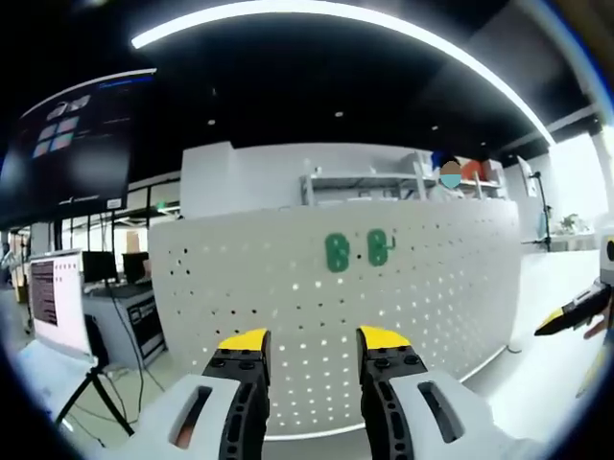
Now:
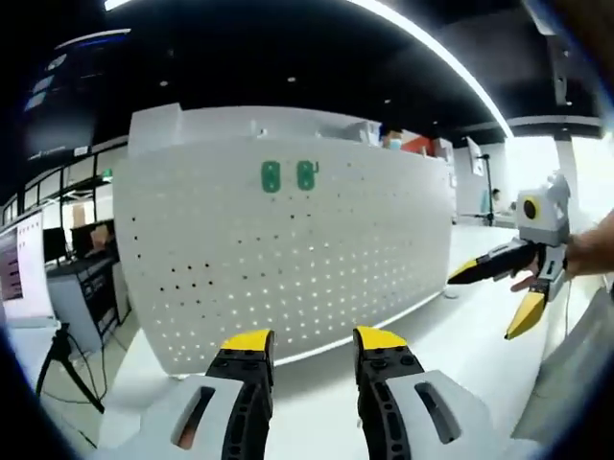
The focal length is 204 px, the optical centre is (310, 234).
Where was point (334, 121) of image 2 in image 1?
[387, 153]
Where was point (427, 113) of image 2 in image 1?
[473, 134]
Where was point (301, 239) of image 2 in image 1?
[371, 320]
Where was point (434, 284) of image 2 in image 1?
[500, 337]
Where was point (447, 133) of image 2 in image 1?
[495, 153]
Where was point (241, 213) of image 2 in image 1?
[302, 296]
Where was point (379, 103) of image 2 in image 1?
[427, 131]
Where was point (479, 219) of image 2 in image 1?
[537, 246]
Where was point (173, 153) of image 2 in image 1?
[216, 224]
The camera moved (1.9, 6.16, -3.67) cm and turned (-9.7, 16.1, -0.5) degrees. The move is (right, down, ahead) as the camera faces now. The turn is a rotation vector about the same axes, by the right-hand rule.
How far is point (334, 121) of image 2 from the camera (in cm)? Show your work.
Match in image 1: (387, 153)
Lens distortion: too large to triangulate
Depth ~ 296.7 cm
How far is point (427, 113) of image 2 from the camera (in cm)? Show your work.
Match in image 1: (473, 134)
Lens distortion: too large to triangulate
Depth ~ 285.9 cm
